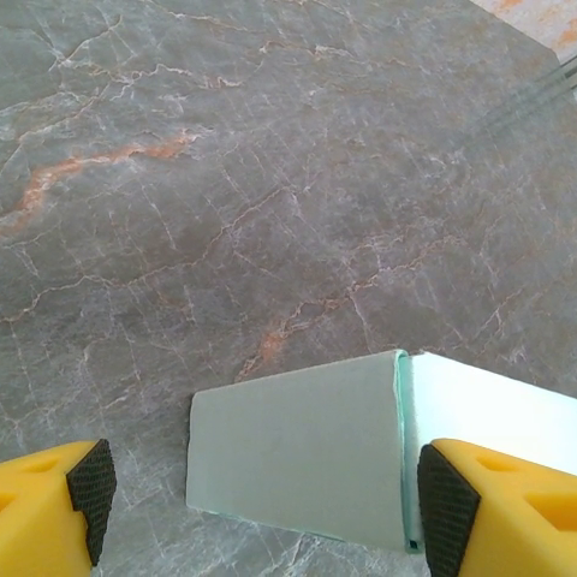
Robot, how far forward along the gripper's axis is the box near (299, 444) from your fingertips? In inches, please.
1.0 inches
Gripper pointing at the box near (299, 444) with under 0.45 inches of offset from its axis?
no
